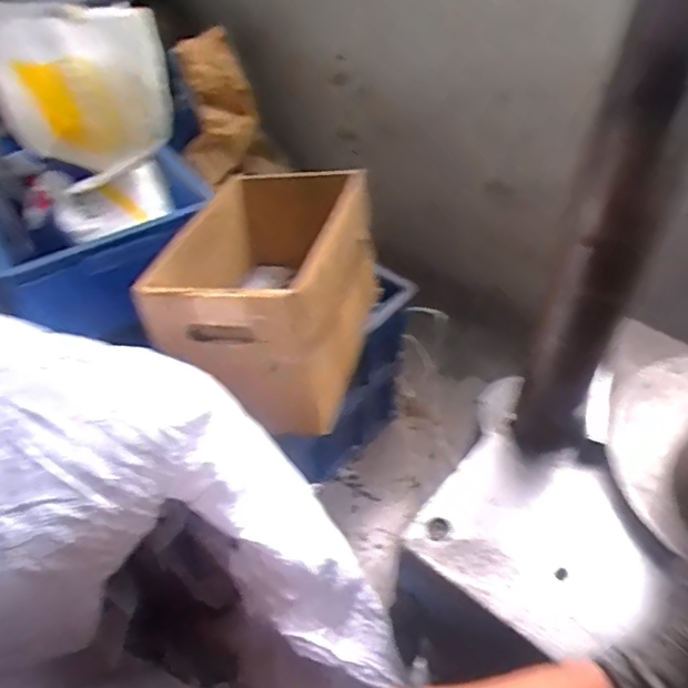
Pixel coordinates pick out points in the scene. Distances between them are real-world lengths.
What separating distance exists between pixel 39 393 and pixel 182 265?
287 millimetres

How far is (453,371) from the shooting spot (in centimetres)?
131.0

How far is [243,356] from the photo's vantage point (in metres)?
0.73

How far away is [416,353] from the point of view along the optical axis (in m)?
1.20

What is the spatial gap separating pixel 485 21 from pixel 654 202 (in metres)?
1.20

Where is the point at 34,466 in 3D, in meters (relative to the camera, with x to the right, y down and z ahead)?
(-0.217, 0.086, 0.466)

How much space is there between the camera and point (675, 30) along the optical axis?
0.37 meters

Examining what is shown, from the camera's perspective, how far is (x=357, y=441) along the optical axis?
1.14 m

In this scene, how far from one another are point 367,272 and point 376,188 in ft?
2.34

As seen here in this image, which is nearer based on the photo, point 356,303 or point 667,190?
point 667,190

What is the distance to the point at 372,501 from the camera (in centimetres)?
107.3

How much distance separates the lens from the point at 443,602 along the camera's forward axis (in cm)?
61.9

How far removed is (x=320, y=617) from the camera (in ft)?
1.86

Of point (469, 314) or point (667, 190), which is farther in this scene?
point (469, 314)

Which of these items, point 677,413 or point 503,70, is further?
point 503,70

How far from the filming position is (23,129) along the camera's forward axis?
1118mm

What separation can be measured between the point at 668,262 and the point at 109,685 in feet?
3.13

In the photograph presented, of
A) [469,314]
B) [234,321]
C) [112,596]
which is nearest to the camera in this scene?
[112,596]

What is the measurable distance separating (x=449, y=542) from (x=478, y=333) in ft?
2.53

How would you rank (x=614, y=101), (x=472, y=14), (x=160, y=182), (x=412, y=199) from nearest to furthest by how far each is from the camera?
(x=614, y=101), (x=160, y=182), (x=472, y=14), (x=412, y=199)

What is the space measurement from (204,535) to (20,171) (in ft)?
2.43

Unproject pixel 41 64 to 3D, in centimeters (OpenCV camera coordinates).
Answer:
(-36.1, -33.3, 79.3)

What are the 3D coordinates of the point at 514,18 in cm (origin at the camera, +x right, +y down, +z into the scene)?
(36.5, -69.7, 142.1)
